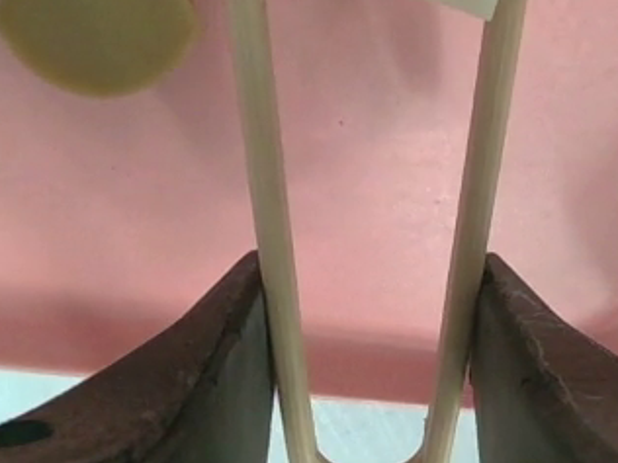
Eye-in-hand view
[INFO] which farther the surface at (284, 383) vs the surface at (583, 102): surface at (583, 102)
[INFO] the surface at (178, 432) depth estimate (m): 0.08
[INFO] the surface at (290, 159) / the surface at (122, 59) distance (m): 0.05
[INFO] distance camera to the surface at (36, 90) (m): 0.14
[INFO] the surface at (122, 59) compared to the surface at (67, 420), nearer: surface at (67, 420)
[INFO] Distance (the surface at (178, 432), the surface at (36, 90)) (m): 0.08
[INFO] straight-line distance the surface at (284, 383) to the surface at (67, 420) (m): 0.06
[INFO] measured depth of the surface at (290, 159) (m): 0.16
